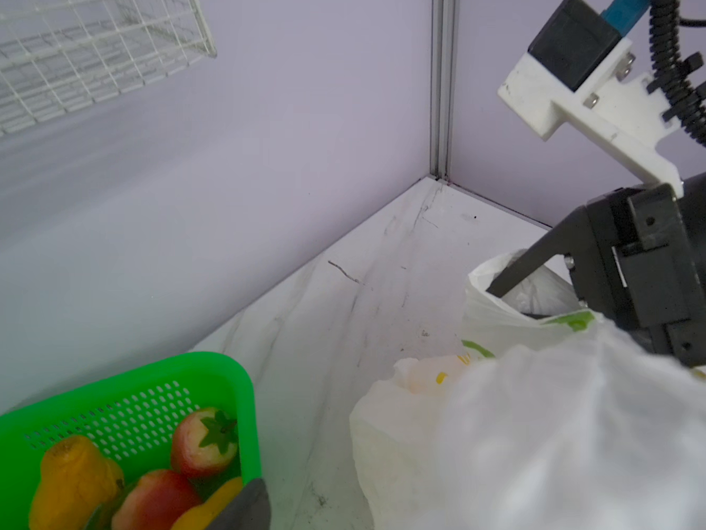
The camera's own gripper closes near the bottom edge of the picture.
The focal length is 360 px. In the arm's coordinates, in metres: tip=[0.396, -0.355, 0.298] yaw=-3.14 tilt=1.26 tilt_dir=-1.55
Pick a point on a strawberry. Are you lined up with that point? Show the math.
Strawberry: pixel (205, 444)
Where the gripper would land if lowered vertically: below the image
Offset right in the image: about -0.187 m
Offset up in the image: about 0.113 m
Image right, in the arm's axes = (cos(yaw), sin(yaw)) = (cos(-3.14), sin(-3.14)) = (-1.000, -0.002)
Image up, in the arm's axes = (-sin(yaw), cos(yaw)) = (0.002, -1.000)
Move = offset right * image right + offset up * image up = -0.187 * (-1.000, -0.002) + 0.113 * (0.002, -1.000) = (0.187, -0.113) m
Goal = tip + move = (0.396, -0.355) + (0.187, -0.113) = (0.583, -0.468) m
Length of the move = sqrt(0.187^2 + (-0.113)^2) = 0.218 m
Lined up (within 0.02 m)? 0.218 >= 0.02, so no
